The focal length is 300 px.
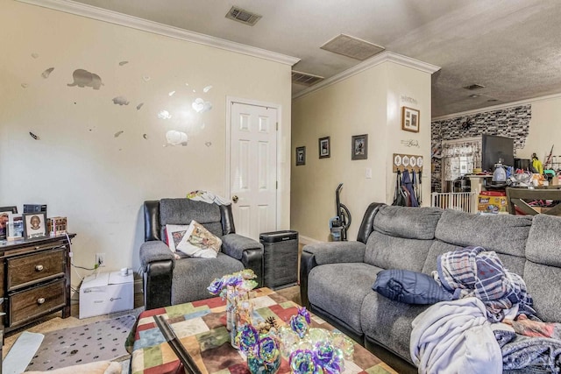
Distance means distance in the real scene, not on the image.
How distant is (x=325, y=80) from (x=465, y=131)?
3.99 m

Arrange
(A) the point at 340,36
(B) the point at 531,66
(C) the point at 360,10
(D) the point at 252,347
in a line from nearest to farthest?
1. (D) the point at 252,347
2. (C) the point at 360,10
3. (A) the point at 340,36
4. (B) the point at 531,66

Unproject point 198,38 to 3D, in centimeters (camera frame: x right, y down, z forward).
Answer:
(-90, -163, 331)

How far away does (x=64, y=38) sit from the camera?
2.73 m

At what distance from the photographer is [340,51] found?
364 cm

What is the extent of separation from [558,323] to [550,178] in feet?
16.7

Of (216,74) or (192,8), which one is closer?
(192,8)

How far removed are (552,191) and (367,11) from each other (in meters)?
2.16

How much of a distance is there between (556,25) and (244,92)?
10.7 ft

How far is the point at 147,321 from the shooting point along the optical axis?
1544mm

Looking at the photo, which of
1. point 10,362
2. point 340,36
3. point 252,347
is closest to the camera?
point 252,347

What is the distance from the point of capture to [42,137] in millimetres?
2656

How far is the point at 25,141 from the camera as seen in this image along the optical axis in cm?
260

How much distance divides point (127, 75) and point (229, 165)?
137cm

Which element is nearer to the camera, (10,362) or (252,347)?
(252,347)

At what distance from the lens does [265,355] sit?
1.06 metres

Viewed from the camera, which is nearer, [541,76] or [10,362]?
[10,362]

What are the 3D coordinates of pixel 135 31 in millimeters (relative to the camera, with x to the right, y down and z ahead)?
(-1461, -1562, 3045)

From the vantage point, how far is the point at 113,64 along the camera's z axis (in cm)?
295

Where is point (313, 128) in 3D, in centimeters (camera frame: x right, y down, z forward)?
(55, -99, 509)

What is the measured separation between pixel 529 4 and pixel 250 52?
2729 millimetres

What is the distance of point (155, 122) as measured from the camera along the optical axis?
3.16m

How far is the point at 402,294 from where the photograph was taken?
5.34ft
